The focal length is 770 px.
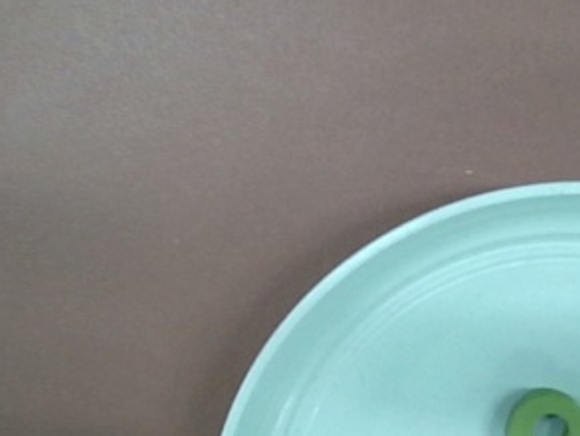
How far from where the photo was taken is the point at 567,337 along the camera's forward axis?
20.7 centimetres

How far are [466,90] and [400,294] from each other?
0.199 feet

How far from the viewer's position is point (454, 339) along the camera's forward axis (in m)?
0.212

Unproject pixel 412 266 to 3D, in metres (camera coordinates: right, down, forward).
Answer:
(0.033, 0.013, 0.204)

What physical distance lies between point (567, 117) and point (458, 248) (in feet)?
0.165

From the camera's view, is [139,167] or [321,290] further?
[139,167]

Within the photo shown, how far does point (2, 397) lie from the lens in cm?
24.6

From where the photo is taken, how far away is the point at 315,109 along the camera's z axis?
0.738 feet

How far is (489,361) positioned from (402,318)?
1.12 inches

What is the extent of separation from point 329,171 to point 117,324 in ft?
0.257

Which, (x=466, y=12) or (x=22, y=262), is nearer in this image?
(x=466, y=12)

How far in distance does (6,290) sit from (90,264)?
0.088 ft

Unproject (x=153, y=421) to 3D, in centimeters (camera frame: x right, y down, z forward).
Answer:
(-4.1, 6.2, 23.7)

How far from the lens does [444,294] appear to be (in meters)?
0.209

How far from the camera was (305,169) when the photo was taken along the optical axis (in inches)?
8.89

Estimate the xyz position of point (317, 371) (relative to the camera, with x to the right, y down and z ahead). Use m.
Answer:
(0.008, 0.043, 0.212)

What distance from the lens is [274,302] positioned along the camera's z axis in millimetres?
229

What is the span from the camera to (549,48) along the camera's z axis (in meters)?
0.212

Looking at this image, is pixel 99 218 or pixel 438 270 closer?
pixel 438 270

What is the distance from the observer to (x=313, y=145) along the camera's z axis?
22.5cm

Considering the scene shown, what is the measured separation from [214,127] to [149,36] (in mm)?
31
